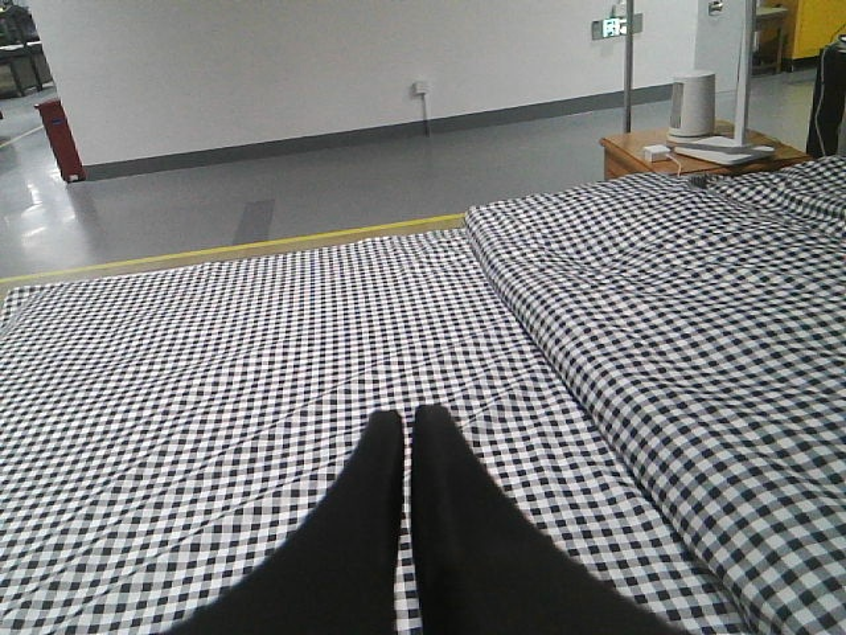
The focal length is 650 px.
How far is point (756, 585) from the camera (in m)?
0.541
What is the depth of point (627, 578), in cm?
62.2
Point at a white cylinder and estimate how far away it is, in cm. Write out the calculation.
Position in the image: (692, 115)
Opposite edges: (691, 72), (691, 138)
Apparent span = 138 - 72 = 66 px
Actual span ≈ 18.5 cm
Distance from the camera = focal length * actual span / apparent span = 650 * 18.5 / 66 = 182.2 cm
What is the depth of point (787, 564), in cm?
53.2
